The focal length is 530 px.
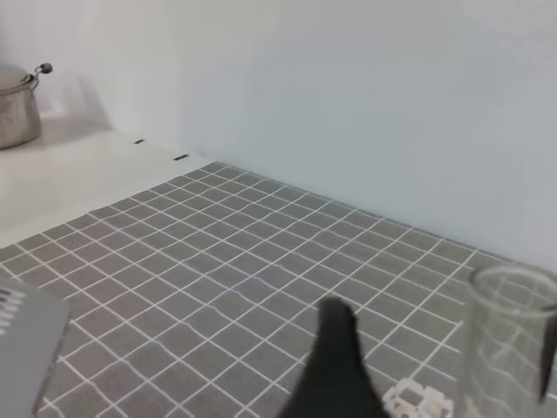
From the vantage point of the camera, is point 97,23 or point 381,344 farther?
point 97,23

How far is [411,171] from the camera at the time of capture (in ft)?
2.449

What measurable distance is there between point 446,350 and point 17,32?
4.476 feet

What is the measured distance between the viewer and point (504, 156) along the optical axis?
649mm

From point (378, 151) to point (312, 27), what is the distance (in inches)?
7.99

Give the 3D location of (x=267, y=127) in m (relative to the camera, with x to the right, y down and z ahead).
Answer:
(-0.003, -0.164, 0.905)

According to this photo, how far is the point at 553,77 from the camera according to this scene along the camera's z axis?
57.8cm

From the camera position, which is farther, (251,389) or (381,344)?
(381,344)

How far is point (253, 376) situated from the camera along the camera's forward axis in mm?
515

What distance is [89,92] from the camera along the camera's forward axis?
50.07 inches

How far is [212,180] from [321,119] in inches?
9.25

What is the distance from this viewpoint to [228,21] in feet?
2.869

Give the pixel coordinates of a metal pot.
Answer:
(17, 108)

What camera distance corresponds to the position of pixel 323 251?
718 mm

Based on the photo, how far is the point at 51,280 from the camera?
2.217 feet

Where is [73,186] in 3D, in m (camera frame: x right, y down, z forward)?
(-0.353, -0.066, 0.959)

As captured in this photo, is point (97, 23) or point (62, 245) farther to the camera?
point (97, 23)

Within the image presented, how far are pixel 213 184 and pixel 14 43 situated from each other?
0.889 metres

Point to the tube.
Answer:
(509,344)
